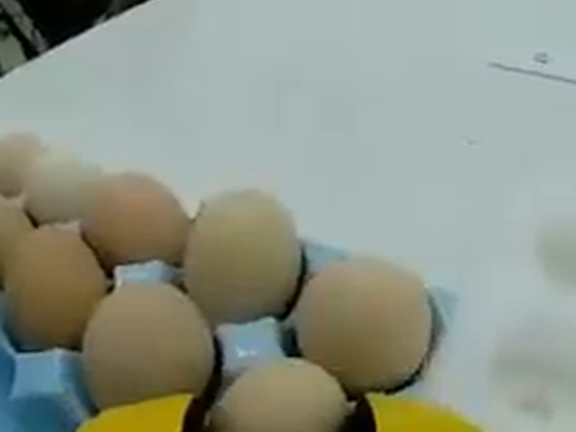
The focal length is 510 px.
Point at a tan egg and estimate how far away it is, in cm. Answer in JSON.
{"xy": [239, 252], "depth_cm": 16.3}
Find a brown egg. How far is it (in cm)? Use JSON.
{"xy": [362, 312], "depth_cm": 13.8}
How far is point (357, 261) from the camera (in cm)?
15.2
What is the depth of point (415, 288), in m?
0.142
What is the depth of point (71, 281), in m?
0.157
